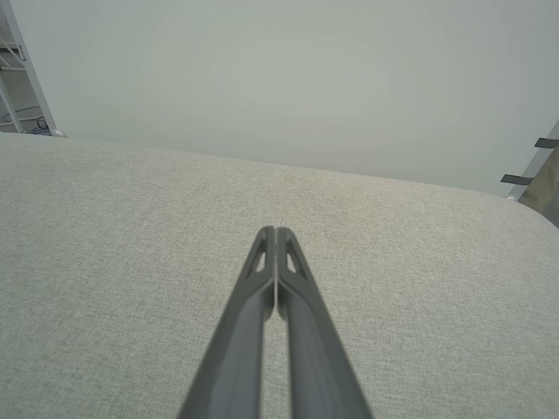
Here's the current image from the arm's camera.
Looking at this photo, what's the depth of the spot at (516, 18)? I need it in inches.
19.0 in.
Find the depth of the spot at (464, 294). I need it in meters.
0.280 m.
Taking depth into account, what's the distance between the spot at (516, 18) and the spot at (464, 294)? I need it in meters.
0.512 m.
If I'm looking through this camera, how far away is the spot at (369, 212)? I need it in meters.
0.370 m.
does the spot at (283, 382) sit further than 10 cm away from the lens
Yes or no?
Yes.
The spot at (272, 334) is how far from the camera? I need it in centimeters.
22.5 cm.
